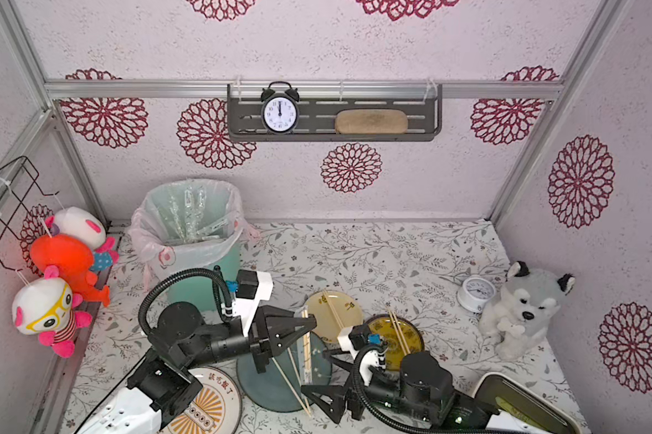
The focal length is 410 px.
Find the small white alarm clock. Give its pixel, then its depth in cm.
(475, 293), 102.9 cm
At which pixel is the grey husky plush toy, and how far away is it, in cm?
(517, 319), 86.2 cm
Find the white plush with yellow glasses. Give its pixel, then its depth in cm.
(45, 306), 80.7 cm
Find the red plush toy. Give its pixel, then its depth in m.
(61, 256), 0.901 m
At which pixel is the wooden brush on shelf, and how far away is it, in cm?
(347, 122), 92.5 cm
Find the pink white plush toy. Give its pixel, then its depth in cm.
(69, 220), 95.6 cm
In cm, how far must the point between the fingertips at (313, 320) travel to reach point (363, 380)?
12.9
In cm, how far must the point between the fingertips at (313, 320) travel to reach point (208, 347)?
16.2
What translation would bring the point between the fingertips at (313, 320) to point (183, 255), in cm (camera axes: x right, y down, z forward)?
-24.7, -10.1, 20.5
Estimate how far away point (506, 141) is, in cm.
108.3
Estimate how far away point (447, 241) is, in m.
1.199
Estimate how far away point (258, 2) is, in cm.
82.7
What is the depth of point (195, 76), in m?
0.941
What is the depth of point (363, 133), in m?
0.919
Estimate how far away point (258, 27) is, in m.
0.859
